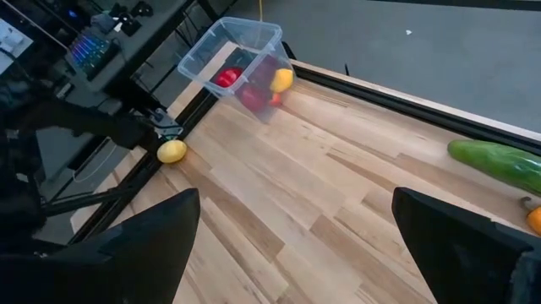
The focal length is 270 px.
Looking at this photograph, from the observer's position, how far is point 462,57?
146.6 cm

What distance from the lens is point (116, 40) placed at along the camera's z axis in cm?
99.4

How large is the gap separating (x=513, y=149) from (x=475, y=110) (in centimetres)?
113.9

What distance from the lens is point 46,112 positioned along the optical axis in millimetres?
445

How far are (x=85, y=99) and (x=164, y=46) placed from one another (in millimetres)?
2501

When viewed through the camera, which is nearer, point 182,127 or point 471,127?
point 471,127

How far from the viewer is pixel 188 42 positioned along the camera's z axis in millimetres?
2737

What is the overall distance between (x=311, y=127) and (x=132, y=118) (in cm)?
43.0

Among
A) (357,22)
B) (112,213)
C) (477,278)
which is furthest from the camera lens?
(357,22)

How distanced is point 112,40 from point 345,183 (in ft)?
3.156

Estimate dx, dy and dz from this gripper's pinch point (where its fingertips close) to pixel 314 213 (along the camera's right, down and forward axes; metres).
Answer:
(0.058, 0.091, 0.383)

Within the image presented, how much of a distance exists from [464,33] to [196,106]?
1583mm

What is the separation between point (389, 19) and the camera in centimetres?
185.7

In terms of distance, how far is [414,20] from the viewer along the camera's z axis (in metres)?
1.751

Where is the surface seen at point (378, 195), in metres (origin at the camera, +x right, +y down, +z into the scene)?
(0.170, 0.072, 0.455)

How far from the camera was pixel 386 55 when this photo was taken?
5.618ft

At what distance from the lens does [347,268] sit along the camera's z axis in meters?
0.423

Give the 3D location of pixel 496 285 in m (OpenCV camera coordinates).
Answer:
(0.052, 0.031, 0.064)

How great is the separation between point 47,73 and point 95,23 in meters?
2.033

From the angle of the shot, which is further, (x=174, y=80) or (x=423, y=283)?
(x=174, y=80)

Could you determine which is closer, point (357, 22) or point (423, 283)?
point (423, 283)

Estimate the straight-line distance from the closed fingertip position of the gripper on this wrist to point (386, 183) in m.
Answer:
0.393

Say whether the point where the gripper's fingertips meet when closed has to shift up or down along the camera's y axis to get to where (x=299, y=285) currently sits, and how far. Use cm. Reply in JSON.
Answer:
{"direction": "down", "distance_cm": 19.8}

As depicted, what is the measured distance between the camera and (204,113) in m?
0.794

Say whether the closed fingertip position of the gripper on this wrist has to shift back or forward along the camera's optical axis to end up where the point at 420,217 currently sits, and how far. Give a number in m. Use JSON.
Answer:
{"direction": "back", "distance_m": 0.019}

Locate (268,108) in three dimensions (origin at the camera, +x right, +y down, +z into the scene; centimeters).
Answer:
(-1.8, -10.3, 64.7)

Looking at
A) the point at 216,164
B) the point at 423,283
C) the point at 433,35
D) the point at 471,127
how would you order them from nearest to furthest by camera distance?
the point at 423,283, the point at 471,127, the point at 216,164, the point at 433,35
